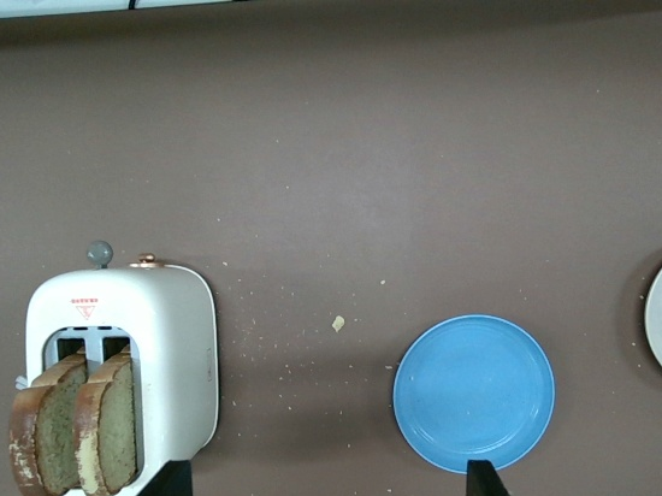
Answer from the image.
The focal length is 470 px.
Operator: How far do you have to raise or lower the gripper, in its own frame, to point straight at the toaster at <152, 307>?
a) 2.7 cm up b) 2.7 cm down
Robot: a
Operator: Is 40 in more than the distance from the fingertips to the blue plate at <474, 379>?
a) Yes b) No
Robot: a
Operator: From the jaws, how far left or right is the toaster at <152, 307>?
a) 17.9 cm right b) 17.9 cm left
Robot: b
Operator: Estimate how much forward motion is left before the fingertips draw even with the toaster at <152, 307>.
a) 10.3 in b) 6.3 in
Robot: a
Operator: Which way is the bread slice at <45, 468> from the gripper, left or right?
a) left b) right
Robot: a
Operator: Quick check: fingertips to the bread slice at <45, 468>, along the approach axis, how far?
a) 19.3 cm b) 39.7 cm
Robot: a
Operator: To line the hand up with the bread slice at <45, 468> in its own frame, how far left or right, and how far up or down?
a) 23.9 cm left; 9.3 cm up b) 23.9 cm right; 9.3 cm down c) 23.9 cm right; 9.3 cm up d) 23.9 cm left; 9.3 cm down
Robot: d
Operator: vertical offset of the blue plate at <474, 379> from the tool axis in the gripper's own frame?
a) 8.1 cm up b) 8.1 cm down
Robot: b
